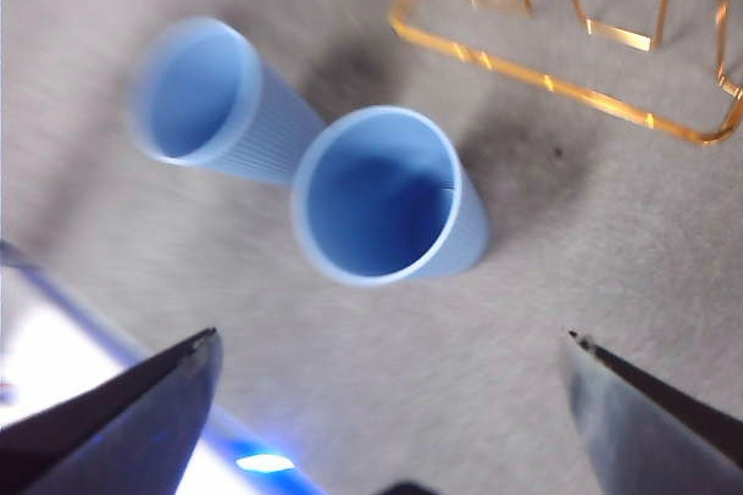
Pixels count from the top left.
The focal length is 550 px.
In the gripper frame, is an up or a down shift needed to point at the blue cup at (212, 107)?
Go up.

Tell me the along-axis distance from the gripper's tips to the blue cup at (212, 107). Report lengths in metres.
Approximately 0.244 metres.

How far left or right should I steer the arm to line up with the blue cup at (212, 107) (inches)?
Should be 4.7 inches to the left.

